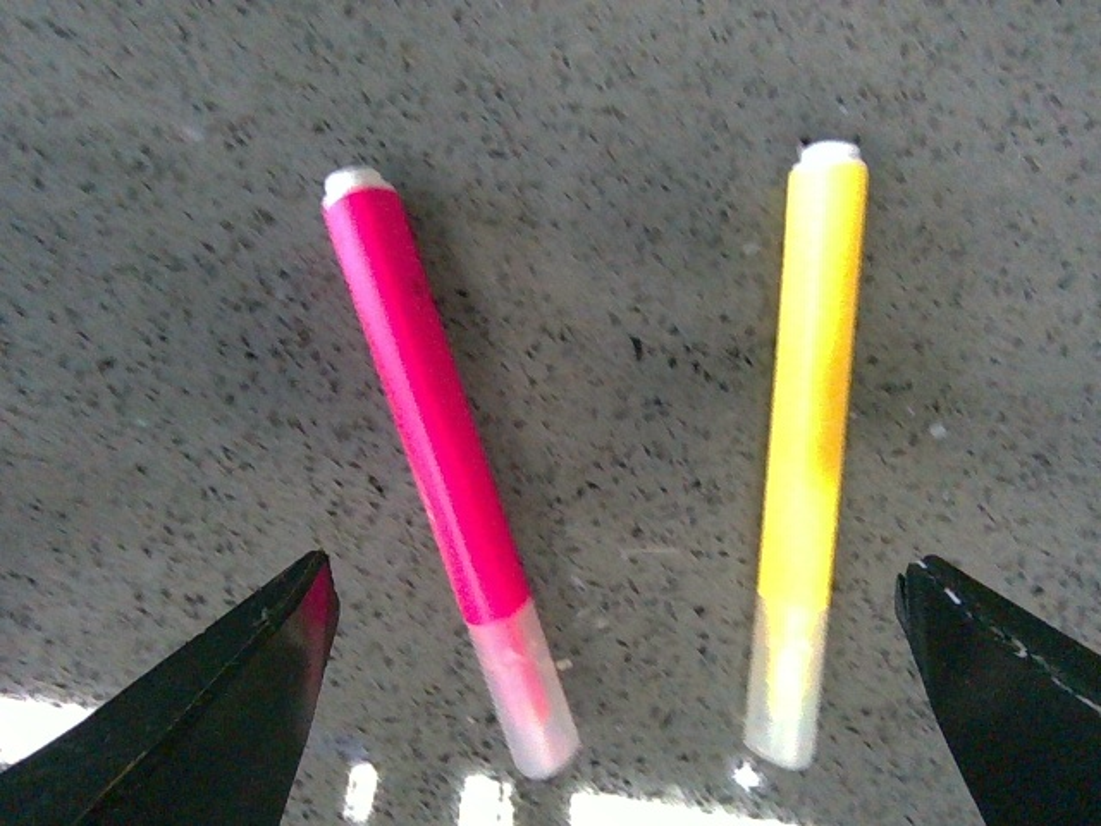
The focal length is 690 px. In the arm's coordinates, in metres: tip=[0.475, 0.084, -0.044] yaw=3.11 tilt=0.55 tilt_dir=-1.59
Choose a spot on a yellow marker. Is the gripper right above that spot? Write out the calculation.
Yellow marker: pixel (809, 432)
Where the gripper would land: (586, 528)
Error right in the picture: about 0.042 m
Error up in the picture: about 0.022 m
Picture right, in the arm's axes = (cos(yaw), sin(yaw)) = (cos(3.11), sin(3.11)) = (-1.000, 0.032)
Picture up, in the arm's axes = (-sin(yaw), cos(yaw)) = (-0.032, -1.000)
Move = error right * picture right + error up * picture up = 0.042 * (-1.000, 0.032) + 0.022 * (-0.032, -1.000) = (-0.043, -0.021) m
New position = tip + move = (0.475, 0.084) + (-0.043, -0.021) = (0.432, 0.063) m
Length of the move = sqrt((-0.043)^2 + (-0.021)^2) = 0.048 m
Lined up (within 0.02 m)? 0.048 >= 0.02, so no
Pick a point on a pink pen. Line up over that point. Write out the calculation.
Pink pen: pixel (439, 499)
Where the gripper would land: (586, 528)
Error right in the picture: about -0.031 m
Error up in the picture: about 0.007 m
Picture right, in the arm's axes = (cos(yaw), sin(yaw)) = (cos(3.11), sin(3.11)) = (-1.000, 0.032)
Picture up, in the arm's axes = (-sin(yaw), cos(yaw)) = (-0.032, -1.000)
Move = error right * picture right + error up * picture up = -0.031 * (-1.000, 0.032) + 0.007 * (-0.032, -1.000) = (0.031, -0.008) m
New position = tip + move = (0.475, 0.084) + (0.031, -0.008) = (0.506, 0.076) m
Length of the move = sqrt(0.031^2 + (-0.008)^2) = 0.032 m
Lined up before the move (within 0.02 m)? 0.032 >= 0.02, so no
